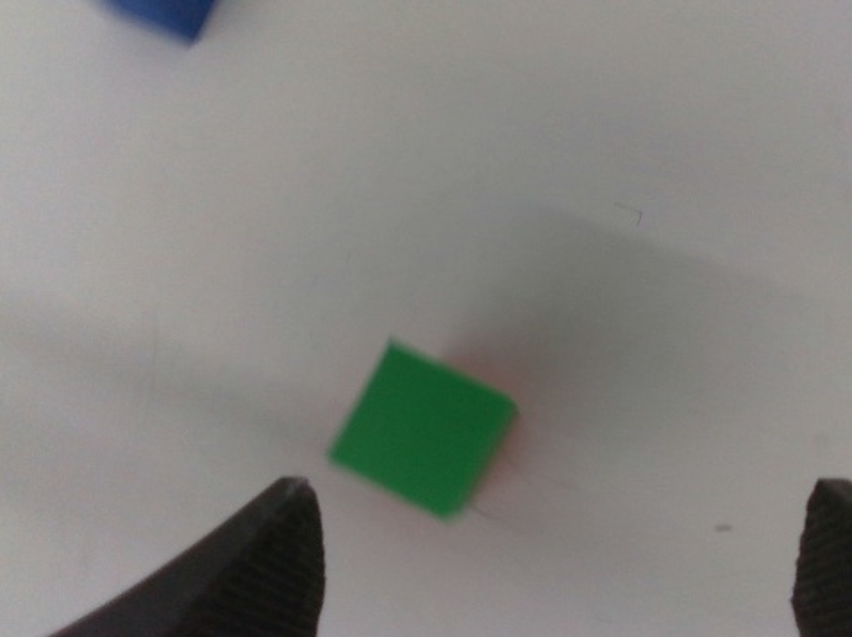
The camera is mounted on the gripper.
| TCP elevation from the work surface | 10.2 in |
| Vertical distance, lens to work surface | 15.1 in |
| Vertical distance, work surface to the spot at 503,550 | 0.0 in |
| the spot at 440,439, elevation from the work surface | 3.9 in |
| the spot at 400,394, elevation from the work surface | 4.0 in |
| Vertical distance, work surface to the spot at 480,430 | 3.9 in |
